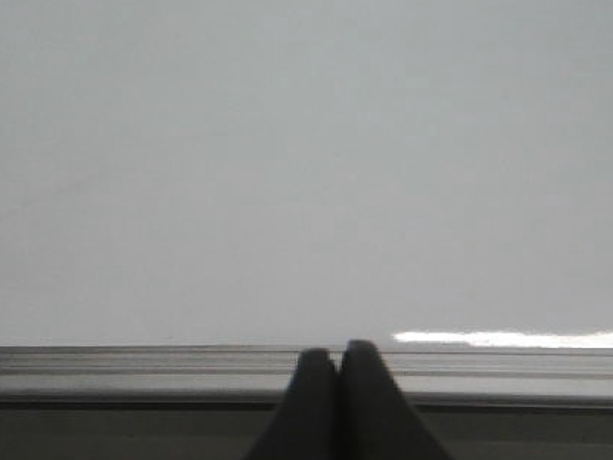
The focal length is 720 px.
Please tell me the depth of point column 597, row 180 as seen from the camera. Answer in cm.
Approximately 27.2 centimeters.
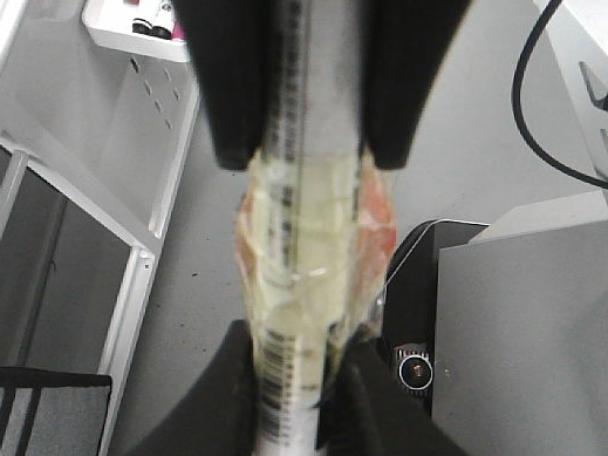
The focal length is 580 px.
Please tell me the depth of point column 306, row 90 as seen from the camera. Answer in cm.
Approximately 7.2 centimeters.
